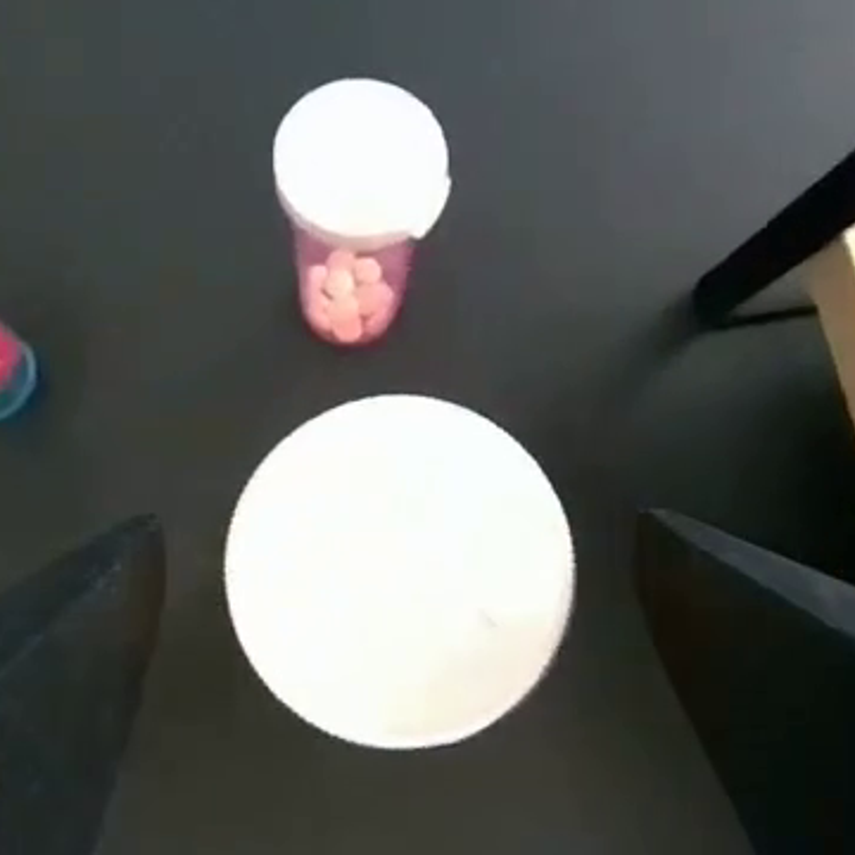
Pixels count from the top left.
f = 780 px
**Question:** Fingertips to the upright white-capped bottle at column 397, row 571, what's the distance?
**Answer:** Estimated at 0.009 m.

